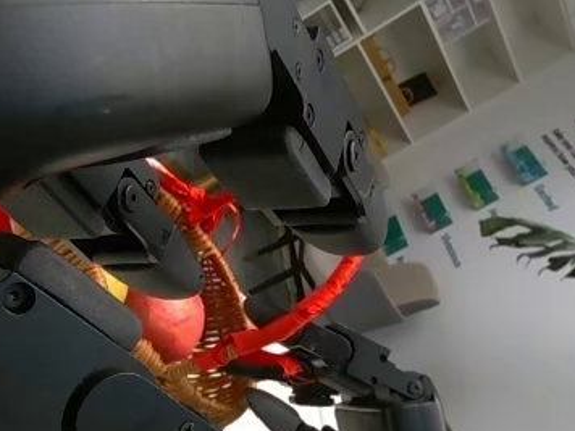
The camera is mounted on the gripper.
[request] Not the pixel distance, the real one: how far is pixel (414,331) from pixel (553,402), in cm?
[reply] 77.6
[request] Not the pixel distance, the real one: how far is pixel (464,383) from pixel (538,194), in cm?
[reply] 111.0
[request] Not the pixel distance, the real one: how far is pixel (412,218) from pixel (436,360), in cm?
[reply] 95.6
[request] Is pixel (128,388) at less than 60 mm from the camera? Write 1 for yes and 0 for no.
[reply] 0
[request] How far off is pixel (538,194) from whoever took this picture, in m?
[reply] 3.387
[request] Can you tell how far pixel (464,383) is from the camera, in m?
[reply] 2.920
